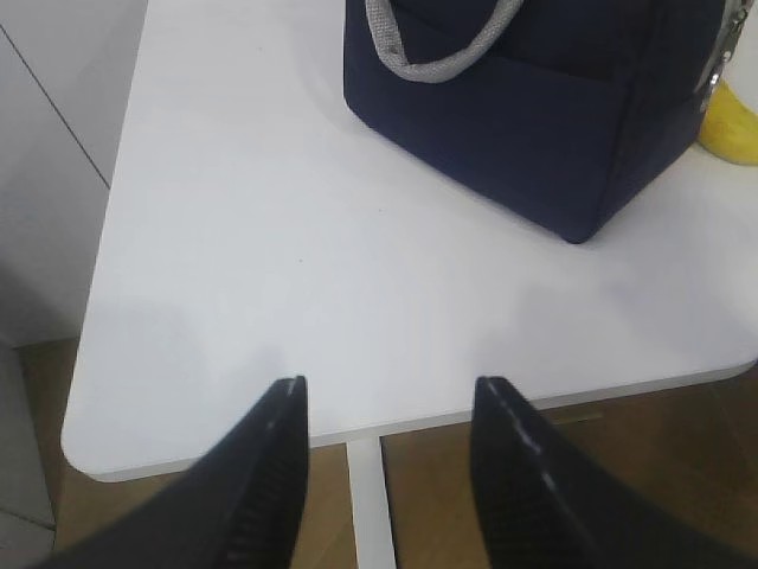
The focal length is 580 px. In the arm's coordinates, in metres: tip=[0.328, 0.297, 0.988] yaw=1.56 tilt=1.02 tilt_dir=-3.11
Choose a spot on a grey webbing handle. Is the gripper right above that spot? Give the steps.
Grey webbing handle: pixel (383, 24)
Spot straight below the gripper: (408, 561)
Error right in the image ~ -0.006 m
Error up in the image ~ 0.240 m
Image right, in the arm's axes = (cos(yaw), sin(yaw)) = (cos(1.56), sin(1.56)) = (0.011, 1.000)
Image up, in the arm's axes = (-sin(yaw), cos(yaw)) = (-1.000, 0.011)
Move = error right * image right + error up * image up = -0.006 * (0.011, 1.000) + 0.240 * (-1.000, 0.011) = (-0.240, -0.003) m
Target = tip + move = (0.328, 0.297) + (-0.240, -0.003) = (0.088, 0.294) m
Distance to move = sqrt((-0.240)**2 + (-0.003)**2) = 0.240 m
Lined up (within 0.02 m)? 0.240 >= 0.02, so no
